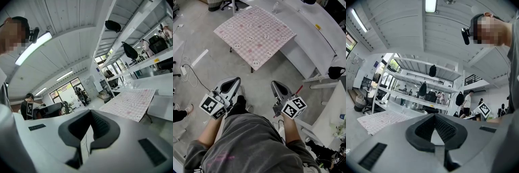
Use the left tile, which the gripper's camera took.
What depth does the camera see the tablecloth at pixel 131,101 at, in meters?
0.508 meters.
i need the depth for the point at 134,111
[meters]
0.361 meters.
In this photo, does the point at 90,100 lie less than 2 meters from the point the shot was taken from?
No.
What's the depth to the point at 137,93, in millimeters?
537 millimeters.
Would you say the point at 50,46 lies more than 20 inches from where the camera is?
Yes.
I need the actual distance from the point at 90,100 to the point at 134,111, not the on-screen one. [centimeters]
372.1 centimeters.
